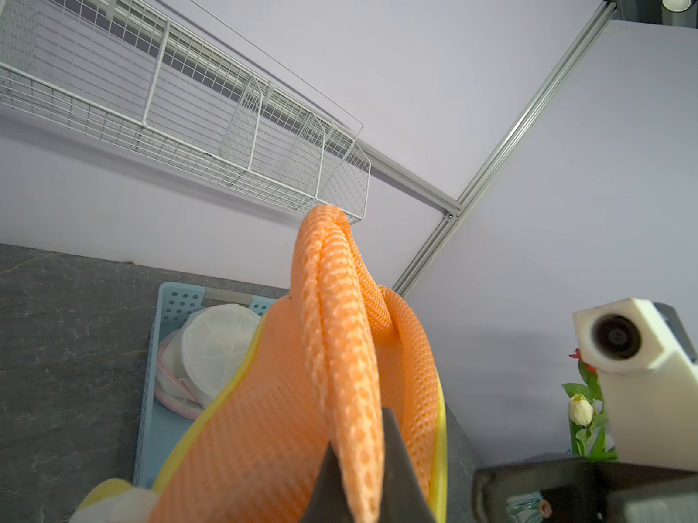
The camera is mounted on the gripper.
Input: If I'm looking through this camera, how far away is the light blue plastic basket @ (171,304)?
Output: 474 millimetres
Input: Is it the case that the spot at pixel (165,305) lies farther from the camera than the spot at pixel (214,196)? (Y/N)
Output: N
Input: How far off is the light blue plastic basket @ (171,304) from the spot at pixel (214,196)?
Output: 205 millimetres
Input: Estimate the camera's range to the spot at pixel (31,330).
Output: 393 millimetres
Input: Seen from the camera, which is farther off, the spot at pixel (287,220) or the spot at pixel (172,218)?
Output: The spot at pixel (287,220)
Input: What is the distance between the spot at pixel (287,220) and the spot at pixel (165,305), measured point to point?
Output: 291 millimetres
